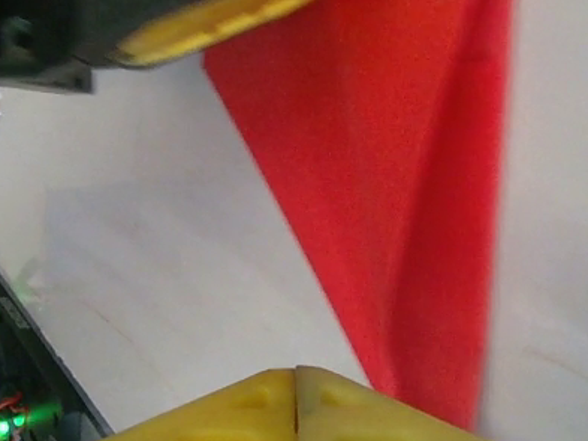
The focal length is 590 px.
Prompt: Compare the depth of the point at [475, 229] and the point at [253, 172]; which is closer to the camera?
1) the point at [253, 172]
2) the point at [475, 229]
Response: 2) the point at [475, 229]

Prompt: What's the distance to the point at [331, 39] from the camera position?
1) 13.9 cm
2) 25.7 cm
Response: 1) 13.9 cm

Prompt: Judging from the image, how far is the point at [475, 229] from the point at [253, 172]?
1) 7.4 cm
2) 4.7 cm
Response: 1) 7.4 cm

